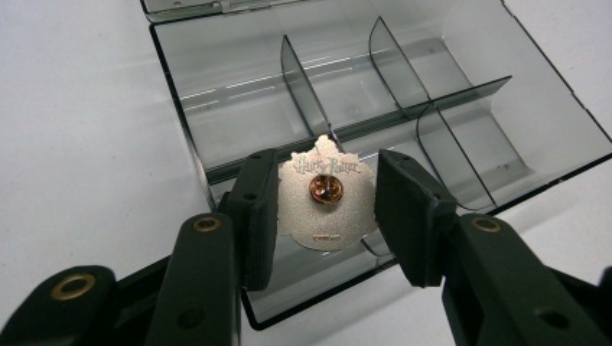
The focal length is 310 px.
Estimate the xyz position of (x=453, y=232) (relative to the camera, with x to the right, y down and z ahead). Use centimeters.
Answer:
(3.4, 1.4, 7.2)

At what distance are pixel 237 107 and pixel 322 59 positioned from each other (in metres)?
0.061

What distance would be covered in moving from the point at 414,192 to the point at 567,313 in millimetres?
36

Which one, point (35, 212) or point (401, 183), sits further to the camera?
point (35, 212)

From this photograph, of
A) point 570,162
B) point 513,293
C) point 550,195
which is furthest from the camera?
point 550,195

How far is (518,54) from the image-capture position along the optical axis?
171 mm

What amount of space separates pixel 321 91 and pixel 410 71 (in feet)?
0.163

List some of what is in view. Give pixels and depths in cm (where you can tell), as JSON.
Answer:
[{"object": "clear divided box", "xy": [217, 108]}, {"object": "shield-shaped pin badge", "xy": [328, 193], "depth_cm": 9.8}]

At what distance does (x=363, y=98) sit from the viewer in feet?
0.603

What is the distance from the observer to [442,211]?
0.072 meters

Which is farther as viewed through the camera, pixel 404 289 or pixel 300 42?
pixel 300 42

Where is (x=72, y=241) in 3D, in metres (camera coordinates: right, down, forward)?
(-0.099, 0.029, 0.132)

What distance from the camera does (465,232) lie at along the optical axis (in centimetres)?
6.8

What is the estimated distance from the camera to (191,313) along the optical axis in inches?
1.95

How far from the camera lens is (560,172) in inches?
6.65

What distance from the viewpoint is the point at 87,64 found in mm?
163

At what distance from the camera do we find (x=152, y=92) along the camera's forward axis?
0.536 feet

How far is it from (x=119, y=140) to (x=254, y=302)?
0.101 metres
